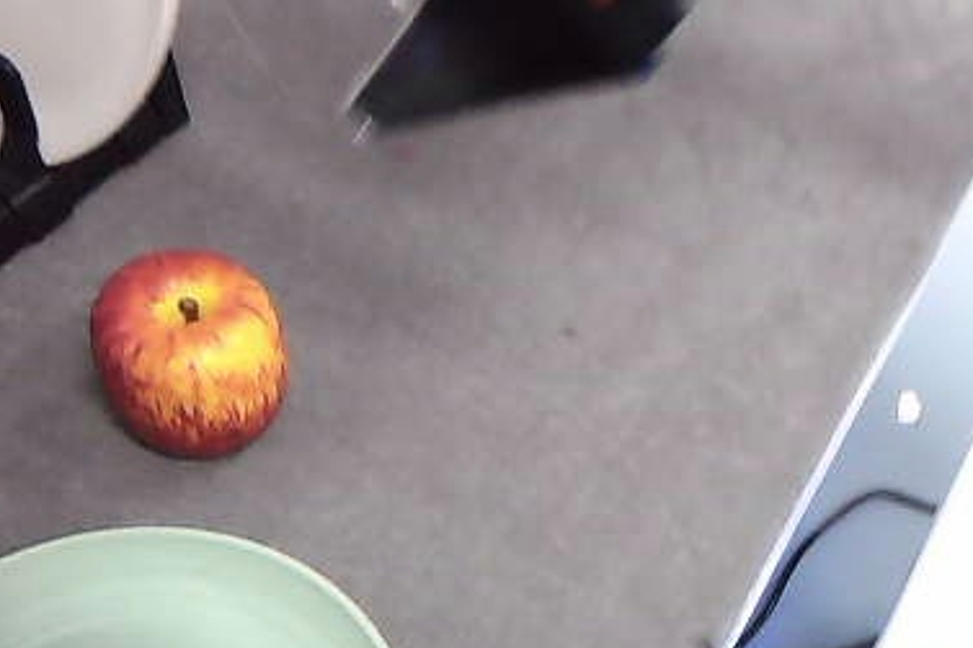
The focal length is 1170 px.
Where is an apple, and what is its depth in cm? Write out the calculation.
Pixel: (187, 324)
Opposite edges: (169, 252), (210, 454)
Apparent size = √((210 − 169)² + (454 − 252)²) = 206 px
Physical size ≈ 7.9 cm
Distance = focal length × physical size / apparent size = 1170 × 7.9 / 206 = 44.9 cm
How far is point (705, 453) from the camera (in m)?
0.511
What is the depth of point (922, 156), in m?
0.631
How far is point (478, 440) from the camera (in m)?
0.500
